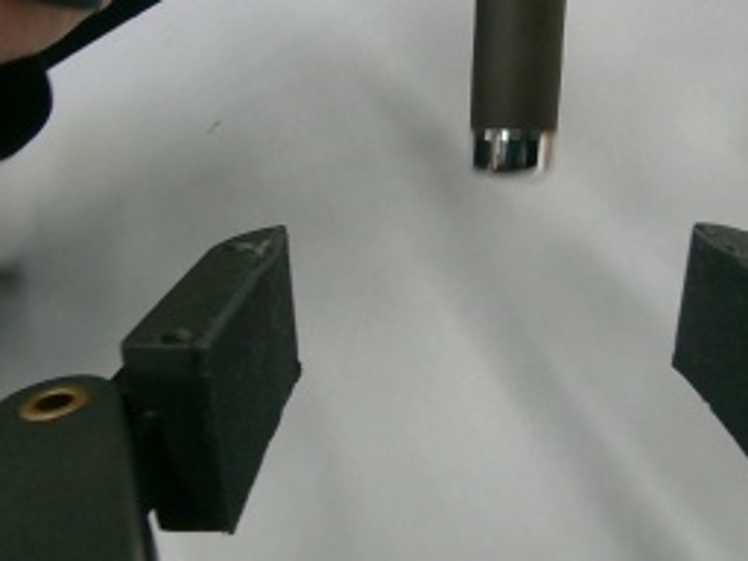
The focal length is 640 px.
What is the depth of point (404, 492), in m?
0.18
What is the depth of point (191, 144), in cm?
30.6
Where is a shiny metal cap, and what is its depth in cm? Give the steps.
Position in the image: (509, 150)
Opposite edges: (474, 151), (550, 151)
Size in pixels = 550 - 474 = 76 px
True size ≈ 1.5 cm
Distance from the camera = focal length * true size / size in pixels = 640 * 1.5 / 76 = 12.6 cm
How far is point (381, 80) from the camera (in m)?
0.29
